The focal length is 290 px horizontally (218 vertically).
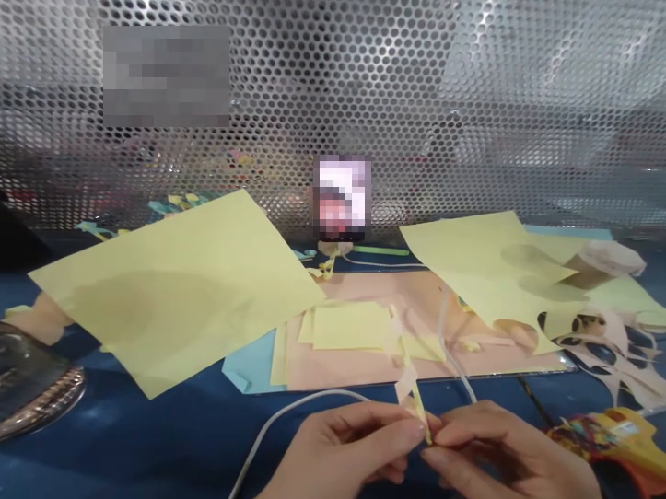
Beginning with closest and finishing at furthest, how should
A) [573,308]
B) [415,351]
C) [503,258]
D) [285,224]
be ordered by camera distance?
[415,351] < [573,308] < [503,258] < [285,224]

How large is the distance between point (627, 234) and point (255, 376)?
809 mm

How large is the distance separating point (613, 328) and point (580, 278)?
113 mm

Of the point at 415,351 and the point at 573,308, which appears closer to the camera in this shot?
the point at 415,351

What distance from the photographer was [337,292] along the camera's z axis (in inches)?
15.69

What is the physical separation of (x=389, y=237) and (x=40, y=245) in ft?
1.871

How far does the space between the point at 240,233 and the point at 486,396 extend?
0.340 m

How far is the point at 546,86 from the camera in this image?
17.06 inches

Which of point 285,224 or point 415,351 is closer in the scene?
point 415,351

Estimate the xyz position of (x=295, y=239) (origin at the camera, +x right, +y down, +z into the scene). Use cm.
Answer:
(-6.6, -2.2, 53.2)

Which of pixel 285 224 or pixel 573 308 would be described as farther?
pixel 285 224

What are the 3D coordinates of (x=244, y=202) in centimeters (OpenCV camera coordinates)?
(-9.5, -6.8, 33.0)

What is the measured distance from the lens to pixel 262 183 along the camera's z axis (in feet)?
1.758

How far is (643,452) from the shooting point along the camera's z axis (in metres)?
0.201

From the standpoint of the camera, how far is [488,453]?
17.5 cm

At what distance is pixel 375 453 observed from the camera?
146mm

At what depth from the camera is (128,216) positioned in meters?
0.592

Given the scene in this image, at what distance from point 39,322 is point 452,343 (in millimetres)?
452

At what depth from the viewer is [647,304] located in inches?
14.13

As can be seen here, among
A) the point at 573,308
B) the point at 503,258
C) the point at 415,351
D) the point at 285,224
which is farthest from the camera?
the point at 285,224

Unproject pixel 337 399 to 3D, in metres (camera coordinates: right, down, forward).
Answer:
(0.005, 0.176, 0.240)

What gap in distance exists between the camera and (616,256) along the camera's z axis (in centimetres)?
37.0

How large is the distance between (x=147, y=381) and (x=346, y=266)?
0.302m
